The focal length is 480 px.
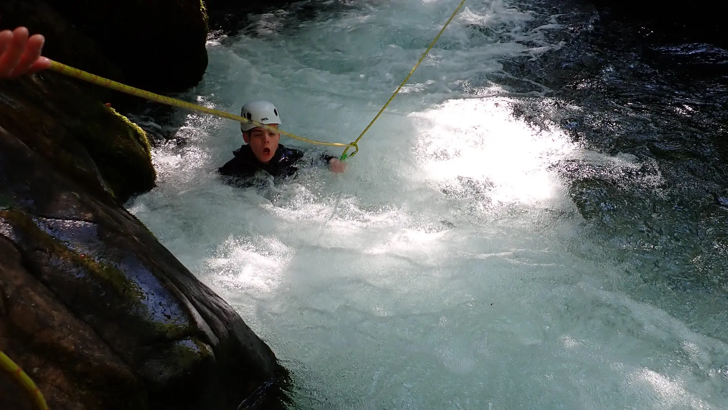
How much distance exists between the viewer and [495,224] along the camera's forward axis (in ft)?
13.1

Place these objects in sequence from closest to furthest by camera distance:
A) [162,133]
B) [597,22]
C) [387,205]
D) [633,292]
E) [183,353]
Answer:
[183,353]
[633,292]
[387,205]
[162,133]
[597,22]

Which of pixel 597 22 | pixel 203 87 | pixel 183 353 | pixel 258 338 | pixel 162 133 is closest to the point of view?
pixel 183 353

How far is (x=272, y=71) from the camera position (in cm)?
678

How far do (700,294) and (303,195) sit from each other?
3190 millimetres

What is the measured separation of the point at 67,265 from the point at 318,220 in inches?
99.3

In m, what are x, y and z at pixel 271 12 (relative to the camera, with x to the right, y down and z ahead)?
(-1.76, -3.65, 9.05)

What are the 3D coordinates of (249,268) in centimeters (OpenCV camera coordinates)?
(-84, 46, 347)

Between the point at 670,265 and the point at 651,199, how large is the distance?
0.90 metres

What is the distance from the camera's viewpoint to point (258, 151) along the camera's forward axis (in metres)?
4.43

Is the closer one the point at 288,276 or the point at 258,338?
the point at 258,338

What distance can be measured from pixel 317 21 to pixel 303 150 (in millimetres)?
4226

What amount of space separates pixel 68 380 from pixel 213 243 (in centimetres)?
225

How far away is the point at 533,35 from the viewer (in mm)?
7988

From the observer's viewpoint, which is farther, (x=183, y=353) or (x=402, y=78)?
(x=402, y=78)

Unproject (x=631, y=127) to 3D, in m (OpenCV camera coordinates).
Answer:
(2.99, -0.87, 5.34)

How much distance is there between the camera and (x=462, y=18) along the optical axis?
8.62 m

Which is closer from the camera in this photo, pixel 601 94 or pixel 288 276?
pixel 288 276

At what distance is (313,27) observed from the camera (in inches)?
325

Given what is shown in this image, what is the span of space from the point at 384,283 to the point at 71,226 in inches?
82.6

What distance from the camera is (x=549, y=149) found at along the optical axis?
16.6 ft

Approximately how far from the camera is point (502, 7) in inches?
359

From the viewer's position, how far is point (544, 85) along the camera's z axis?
642 centimetres
